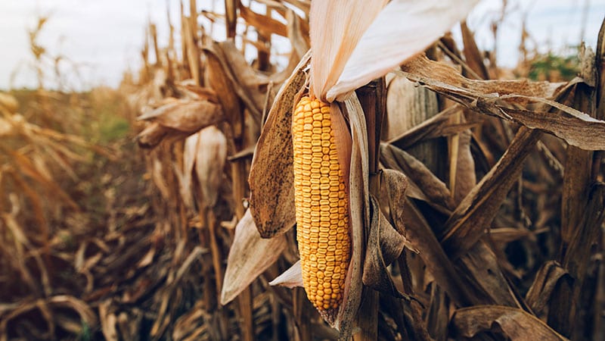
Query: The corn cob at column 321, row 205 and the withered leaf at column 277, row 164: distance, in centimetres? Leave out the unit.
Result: 9.9
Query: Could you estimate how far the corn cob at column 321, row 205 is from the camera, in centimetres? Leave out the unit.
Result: 41.3
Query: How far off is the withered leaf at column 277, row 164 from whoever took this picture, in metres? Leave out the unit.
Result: 0.495
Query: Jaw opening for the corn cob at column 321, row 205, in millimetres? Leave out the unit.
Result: 44
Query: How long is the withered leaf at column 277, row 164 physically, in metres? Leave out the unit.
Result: 0.191
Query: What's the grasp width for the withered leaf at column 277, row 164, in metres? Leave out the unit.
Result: 0.039
